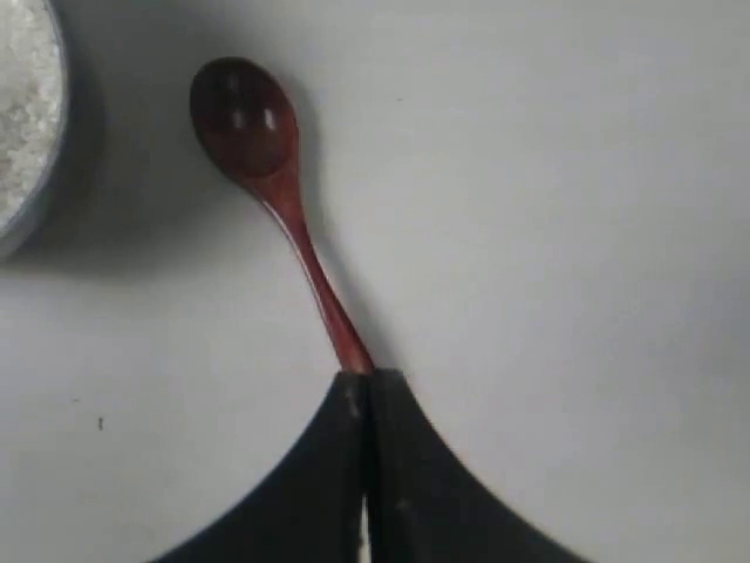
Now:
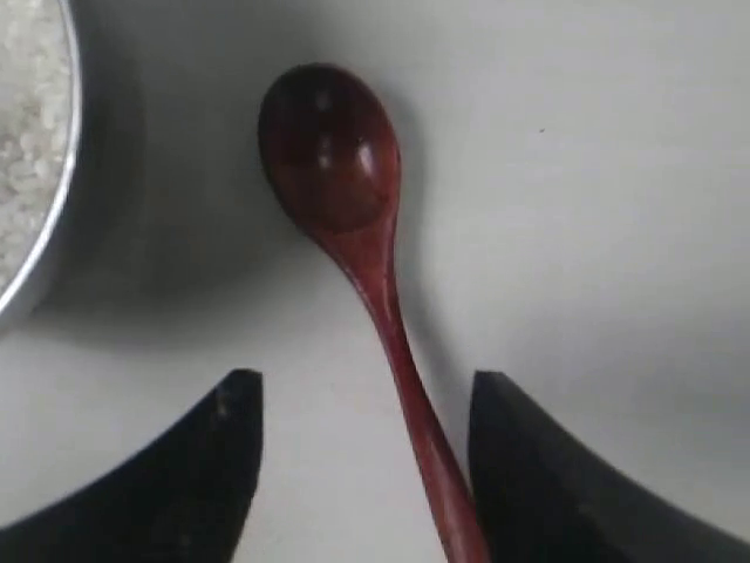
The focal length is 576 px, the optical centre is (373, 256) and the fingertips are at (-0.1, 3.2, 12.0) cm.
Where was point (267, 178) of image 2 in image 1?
[200, 142]
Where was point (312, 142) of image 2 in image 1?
[229, 113]
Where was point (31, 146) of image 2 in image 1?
[34, 111]
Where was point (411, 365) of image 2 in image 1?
[320, 271]
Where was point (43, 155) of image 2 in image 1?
[43, 117]
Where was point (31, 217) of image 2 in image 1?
[38, 157]
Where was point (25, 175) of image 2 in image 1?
[31, 130]
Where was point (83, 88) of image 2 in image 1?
[69, 71]
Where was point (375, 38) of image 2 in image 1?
[272, 38]
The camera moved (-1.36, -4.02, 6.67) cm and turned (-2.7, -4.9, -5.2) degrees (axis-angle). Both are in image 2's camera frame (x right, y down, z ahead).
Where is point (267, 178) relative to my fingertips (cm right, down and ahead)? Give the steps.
In image 1: (200, 142)
Lens distortion: small
Corrected for the turn = (200, 142) rotated by (2.7, 4.9, 5.2) degrees = (263, 103)
Disparity in y = 103 - 178 = -75 px
Pixels from centre = 103 - 256 = -153 px
Depth = (focal length * move down - pixels from centre * move ahead) / disparity = (576 * (-4.02) - (-153) * 6.67) / (-75) = (-2315.52 - (-1020.51)) / (-75) = -1295.01 / (-75) = 17.3 cm
Right of the camera = (x - centre x) * depth / focal length = (267 - 373) * 17.3 / 576 = -3.2 cm
Down from the camera = (y - centre y) * depth / focal length = (178 - 256) * 17.3 / 576 = -2.3 cm
Offset = (right, down, depth) - fingertips = (-3.2, -2.3, 17.3) - (-0.1, 3.2, 12.0) = (-3.1, -5.5, 5.3) cm
Would closing now pinch that exact spot? no
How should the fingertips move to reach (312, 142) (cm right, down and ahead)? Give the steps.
In image 1: (229, 113)
Lens distortion: small
Corrected for the turn = (229, 113) rotated by (2.7, 4.9, 5.2) degrees = (293, 76)
Disparity in y = 76 - 142 = -66 px
Pixels from centre = 76 - 256 = -180 px
Depth = (focal length * move down - pixels from centre * move ahead) / disparity = (576 * (-4.02) - (-180) * 6.67) / (-66) = (-2315.52 - (-1200.6)) / (-66) = -1114.92 / (-66) = 16.9 cm
Right of the camera = (x - centre x) * depth / focal length = (312 - 373) * 16.9 / 576 = -1.8 cm
Down from the camera = (y - centre y) * depth / focal length = (142 - 256) * 16.9 / 576 = -3.3 cm
Offset = (right, down, depth) - fingertips = (-1.8, -3.3, 16.9) - (-0.1, 3.2, 12.0) = (-1.7, -6.5, 4.9) cm
Would closing now pinch that exact spot? no
